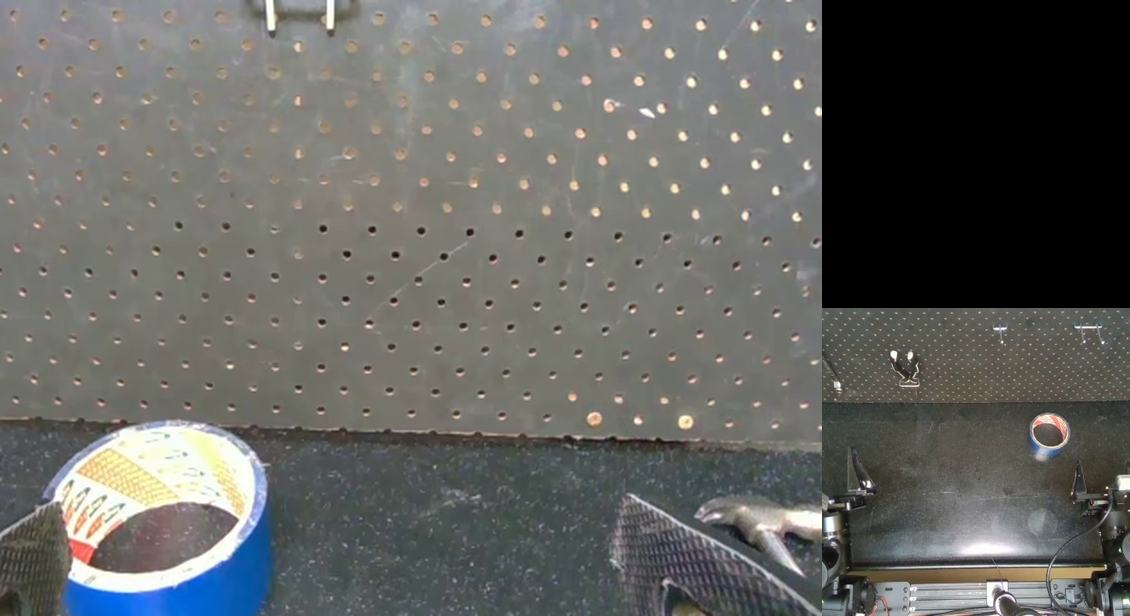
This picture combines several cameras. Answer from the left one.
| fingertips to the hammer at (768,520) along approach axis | 0.118 meters. |
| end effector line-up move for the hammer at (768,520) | 0.189 meters right, 0.126 meters down. |
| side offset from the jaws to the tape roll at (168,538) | 0.084 meters left. |
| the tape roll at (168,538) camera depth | 0.276 meters. |
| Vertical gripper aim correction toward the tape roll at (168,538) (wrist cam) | Down. |
